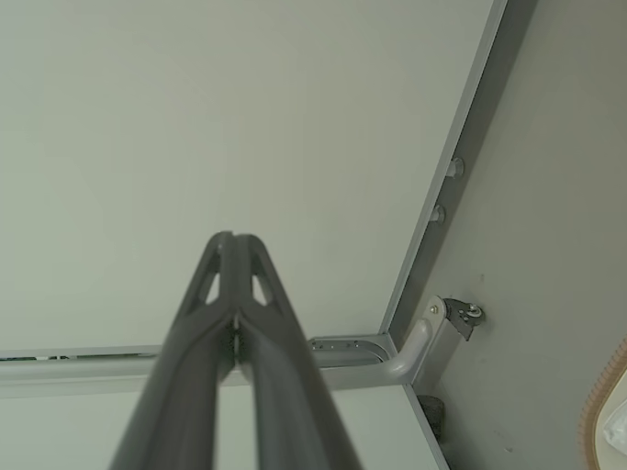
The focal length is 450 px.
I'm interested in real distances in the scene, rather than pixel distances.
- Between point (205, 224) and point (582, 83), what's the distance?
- roughly 51.9 centimeters
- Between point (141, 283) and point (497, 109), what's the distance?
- roughly 62.1 centimeters
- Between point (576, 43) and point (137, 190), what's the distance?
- roughly 58.9 centimeters
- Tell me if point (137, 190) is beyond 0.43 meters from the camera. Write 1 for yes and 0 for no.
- 1
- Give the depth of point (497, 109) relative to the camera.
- roughly 71.2 centimeters
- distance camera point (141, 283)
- roughly 74.2 centimeters
